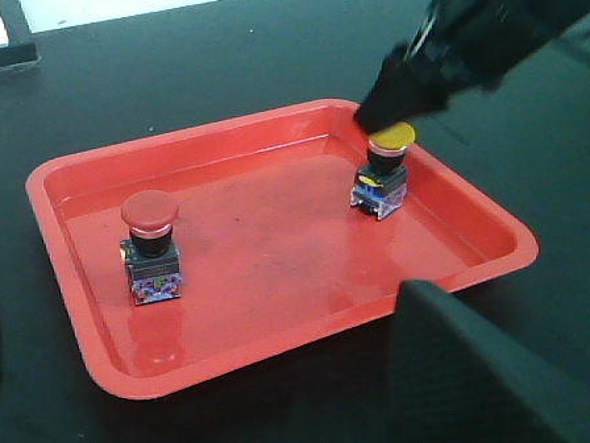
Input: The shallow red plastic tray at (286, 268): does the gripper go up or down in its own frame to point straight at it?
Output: Down.
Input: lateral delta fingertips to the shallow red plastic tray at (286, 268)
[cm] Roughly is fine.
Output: Right 7 cm.
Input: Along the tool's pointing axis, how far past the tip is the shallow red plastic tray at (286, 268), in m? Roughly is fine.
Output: 0.32 m.
